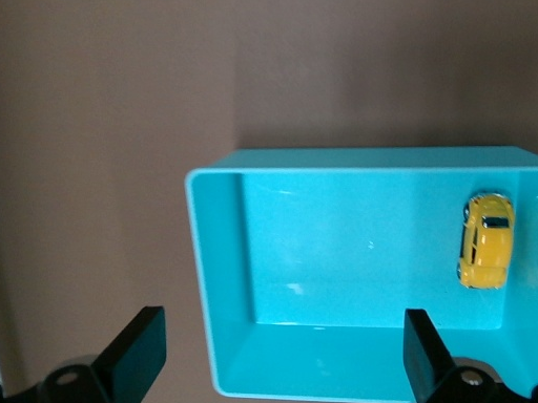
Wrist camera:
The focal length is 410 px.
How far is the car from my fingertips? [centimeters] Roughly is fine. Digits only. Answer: 30
